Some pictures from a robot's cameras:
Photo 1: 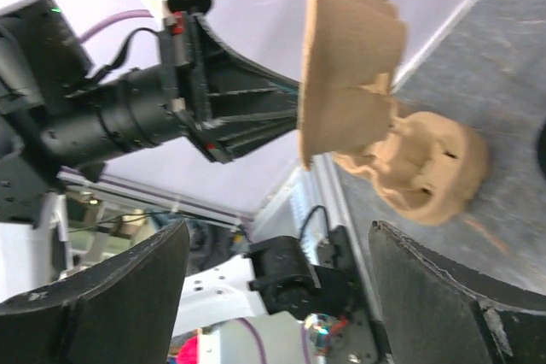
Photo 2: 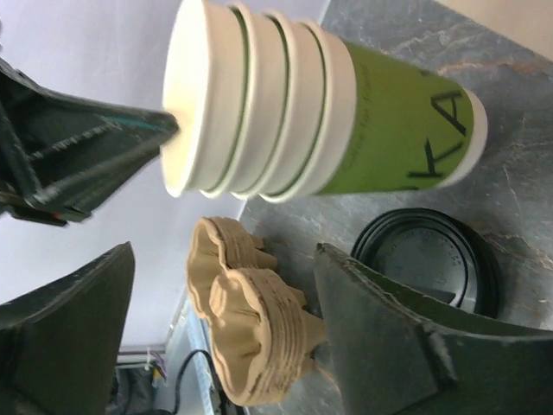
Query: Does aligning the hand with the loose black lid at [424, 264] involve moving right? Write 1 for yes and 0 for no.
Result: 1
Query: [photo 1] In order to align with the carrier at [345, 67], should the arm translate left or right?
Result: right
